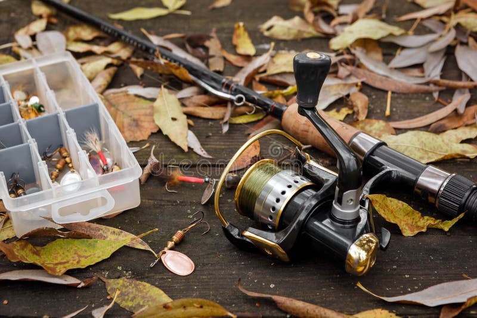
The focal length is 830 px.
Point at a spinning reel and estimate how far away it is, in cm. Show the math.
Pixel: (306, 192)
Edges: (295, 56), (311, 243)
Apparent size = √((311 − 295)² + (243 − 56)²) = 188 px
Actual size ≈ 11.6 cm
Depth = focal length × actual size / apparent size = 830 × 11.6 / 188 = 51.2 cm
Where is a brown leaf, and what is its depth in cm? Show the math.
Pixel: (388, 82)
Edges: (344, 65), (440, 89)
Apparent size = √((440 − 344)² + (89 − 65)²) = 99 px
Actual size ≈ 8.5 cm
Depth = focal length × actual size / apparent size = 830 × 8.5 / 99 = 71.3 cm
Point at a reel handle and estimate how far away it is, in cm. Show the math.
Pixel: (344, 154)
Edges: (303, 53), (355, 218)
Apparent size = √((355 − 303)² + (218 − 53)²) = 173 px
Actual size ≈ 10.2 cm
Depth = focal length × actual size / apparent size = 830 × 10.2 / 173 = 48.9 cm
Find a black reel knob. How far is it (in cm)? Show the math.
Pixel: (310, 77)
Edges: (305, 108), (313, 52)
Apparent size = √((313 − 305)² + (108 − 52)²) = 57 px
Actual size ≈ 3.3 cm
Depth = focal length × actual size / apparent size = 830 × 3.3 / 57 = 48.1 cm
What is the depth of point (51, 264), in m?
0.523
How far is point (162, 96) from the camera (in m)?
0.679
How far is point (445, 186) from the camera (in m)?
0.551
